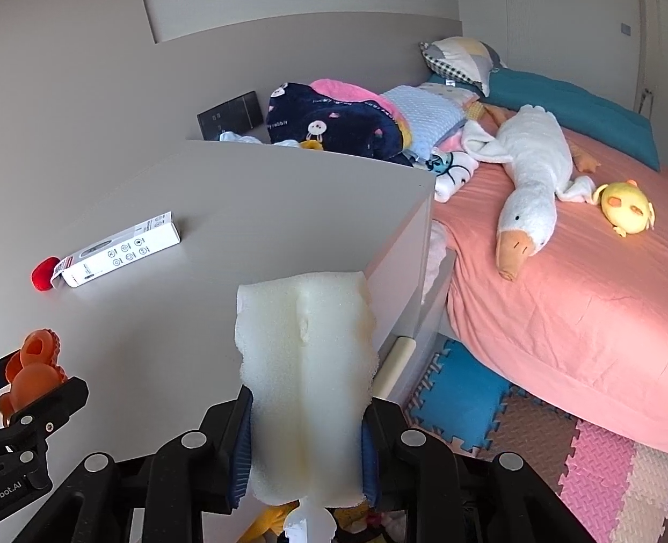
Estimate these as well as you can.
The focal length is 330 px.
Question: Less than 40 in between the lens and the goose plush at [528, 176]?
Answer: Yes

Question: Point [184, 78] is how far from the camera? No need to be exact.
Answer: Roughly 21 in

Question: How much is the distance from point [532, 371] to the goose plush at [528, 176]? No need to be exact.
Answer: Roughly 21 in

